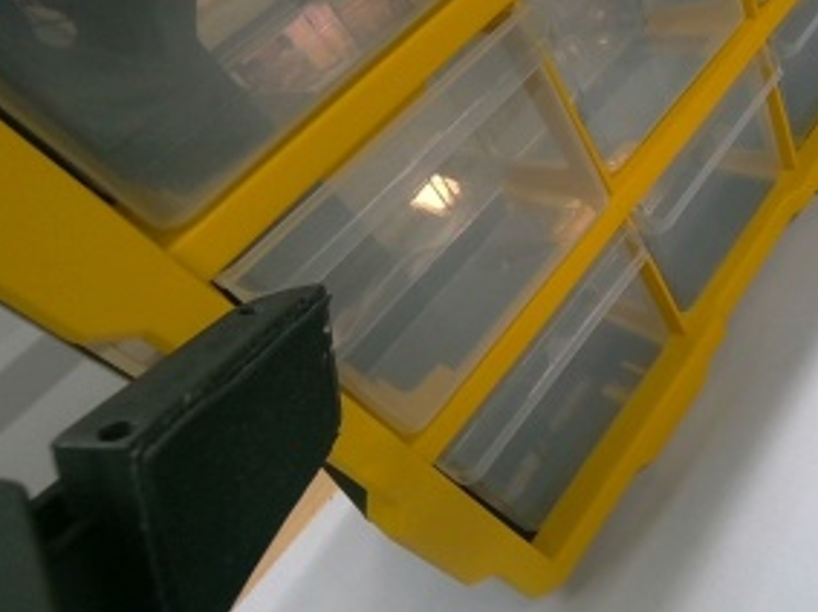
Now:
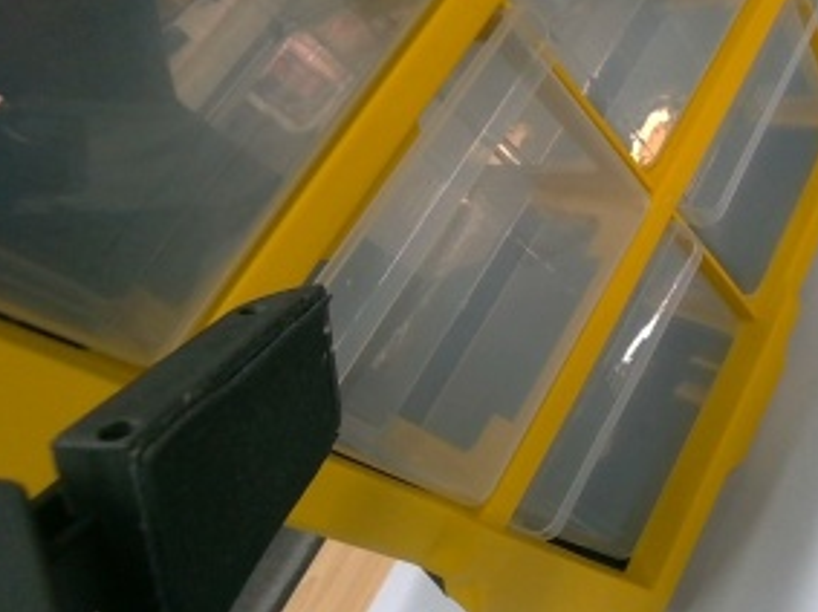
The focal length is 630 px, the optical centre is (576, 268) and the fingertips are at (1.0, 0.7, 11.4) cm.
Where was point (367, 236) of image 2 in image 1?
[337, 191]
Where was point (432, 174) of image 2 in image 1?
[410, 146]
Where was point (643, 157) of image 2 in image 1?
[609, 165]
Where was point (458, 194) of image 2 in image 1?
[430, 168]
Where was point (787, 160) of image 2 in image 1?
[732, 202]
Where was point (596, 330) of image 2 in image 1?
[543, 303]
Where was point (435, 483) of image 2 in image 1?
[378, 404]
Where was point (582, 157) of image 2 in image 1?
[556, 154]
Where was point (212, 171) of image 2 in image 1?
[217, 103]
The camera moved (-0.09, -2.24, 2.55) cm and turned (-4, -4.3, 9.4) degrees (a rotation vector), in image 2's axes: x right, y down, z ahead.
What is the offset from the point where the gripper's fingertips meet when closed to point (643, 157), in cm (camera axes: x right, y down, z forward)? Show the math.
Match in image 1: (609, 165)
Lens distortion: small
With the camera's turn undone = (609, 165) rotated by (4, 4.3, -9.4) degrees = (636, 111)
Shift in y = 111 - 157 = -46 px
Pixels from centre = 111 - 268 = -157 px
Depth = (focal length * move down - pixels from centre * move ahead) / shift = (630 * (-2.24) - (-157) * 2.55) / (-46) = (-1411.2 - (-400.35)) / (-46) = -1010.85 / (-46) = 22.0 cm
Right of the camera = (x - centre x) * depth / focal length = (643 - 576) * 22.0 / 630 = 2.3 cm
Down from the camera = (y - centre y) * depth / focal length = (157 - 268) * 22.0 / 630 = -3.9 cm
Offset = (right, down, depth) - fingertips = (2.3, -3.9, 22.0) - (1.0, 0.7, 11.4) = (1.3, -4.6, 10.6) cm
If I closed now, would that point be between the fingertips? no
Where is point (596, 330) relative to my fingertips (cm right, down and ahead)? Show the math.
Match in image 1: (543, 303)
Lens distortion: small
With the camera's turn undone = (543, 303) rotated by (4, 4.3, -9.4) degrees = (593, 260)
Shift in y = 260 - 330 = -70 px
Pixels from centre = 260 - 268 = -8 px
Depth = (focal length * move down - pixels from centre * move ahead) / shift = (630 * (-2.24) - (-8) * 2.55) / (-70) = (-1411.2 - (-20.4)) / (-70) = -1390.8 / (-70) = 19.9 cm
Right of the camera = (x - centre x) * depth / focal length = (596 - 576) * 19.9 / 630 = 0.6 cm
Down from the camera = (y - centre y) * depth / focal length = (330 - 268) * 19.9 / 630 = 2.0 cm
Offset = (right, down, depth) - fingertips = (0.6, 2.0, 19.9) - (1.0, 0.7, 11.4) = (-0.4, 1.3, 8.5) cm
If I closed now, would that point be between the fingertips? no
